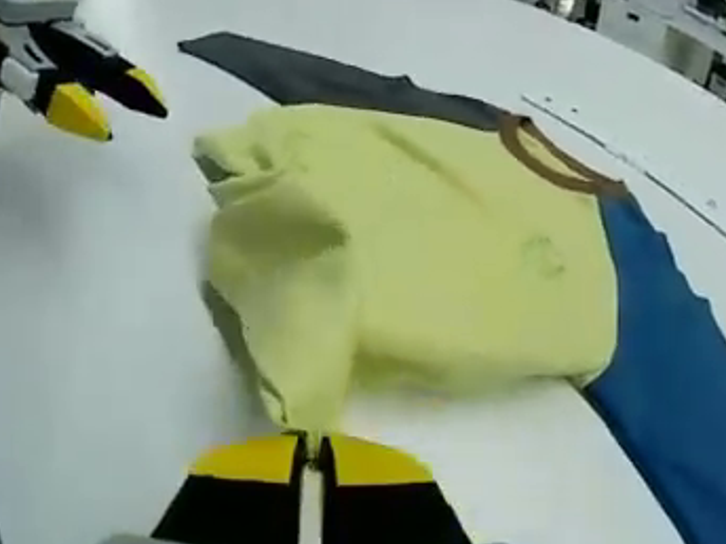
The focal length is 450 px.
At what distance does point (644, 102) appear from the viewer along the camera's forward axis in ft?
1.78

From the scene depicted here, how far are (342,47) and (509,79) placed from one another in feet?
0.74

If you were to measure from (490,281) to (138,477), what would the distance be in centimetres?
21.0

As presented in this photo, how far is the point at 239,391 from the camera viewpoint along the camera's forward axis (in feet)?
0.66

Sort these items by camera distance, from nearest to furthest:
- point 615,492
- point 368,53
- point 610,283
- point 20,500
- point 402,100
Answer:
point 20,500 → point 615,492 → point 610,283 → point 402,100 → point 368,53

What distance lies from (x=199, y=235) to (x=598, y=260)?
0.883 ft

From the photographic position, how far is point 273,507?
0.07m

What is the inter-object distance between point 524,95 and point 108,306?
0.48 metres

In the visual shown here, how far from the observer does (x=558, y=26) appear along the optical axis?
0.82 meters

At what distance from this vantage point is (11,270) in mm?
228

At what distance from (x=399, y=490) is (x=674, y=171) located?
19.14 inches

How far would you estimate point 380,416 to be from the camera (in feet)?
0.65

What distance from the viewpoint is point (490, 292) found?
9.67 inches

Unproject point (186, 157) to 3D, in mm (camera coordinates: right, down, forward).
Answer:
(-143, -93, 334)

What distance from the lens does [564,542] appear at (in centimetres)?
15.7

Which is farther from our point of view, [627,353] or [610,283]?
[610,283]

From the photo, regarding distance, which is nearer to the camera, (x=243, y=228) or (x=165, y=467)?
(x=165, y=467)

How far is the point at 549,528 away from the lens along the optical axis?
0.535 ft

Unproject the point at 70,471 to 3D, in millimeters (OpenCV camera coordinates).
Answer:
(-126, 95, 155)

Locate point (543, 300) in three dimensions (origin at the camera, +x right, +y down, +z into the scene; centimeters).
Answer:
(10.5, 1.8, 24.6)

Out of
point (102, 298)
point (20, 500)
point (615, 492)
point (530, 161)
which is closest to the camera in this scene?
point (20, 500)

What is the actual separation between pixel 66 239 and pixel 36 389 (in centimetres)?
11.9

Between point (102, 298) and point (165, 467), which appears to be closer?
point (165, 467)
